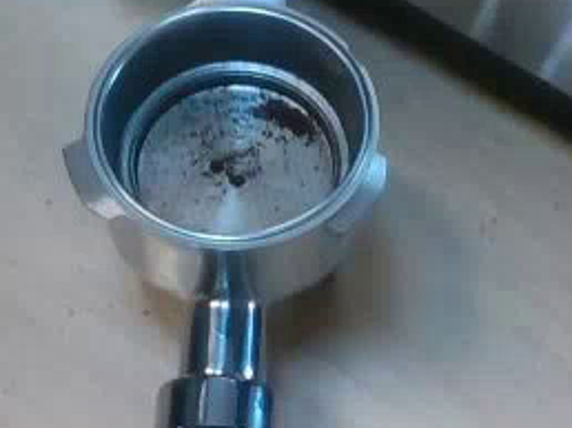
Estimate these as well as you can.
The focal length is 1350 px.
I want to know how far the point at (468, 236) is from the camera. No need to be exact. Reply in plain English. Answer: 13 inches or so.
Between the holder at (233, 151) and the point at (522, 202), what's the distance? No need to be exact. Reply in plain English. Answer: Estimated: 3 inches.
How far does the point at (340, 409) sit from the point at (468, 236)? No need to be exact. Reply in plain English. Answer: Straight line: 2 inches.
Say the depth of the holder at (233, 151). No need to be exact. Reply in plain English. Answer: 12 inches.
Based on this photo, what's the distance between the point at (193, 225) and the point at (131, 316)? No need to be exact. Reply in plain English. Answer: Straight line: 2 inches.
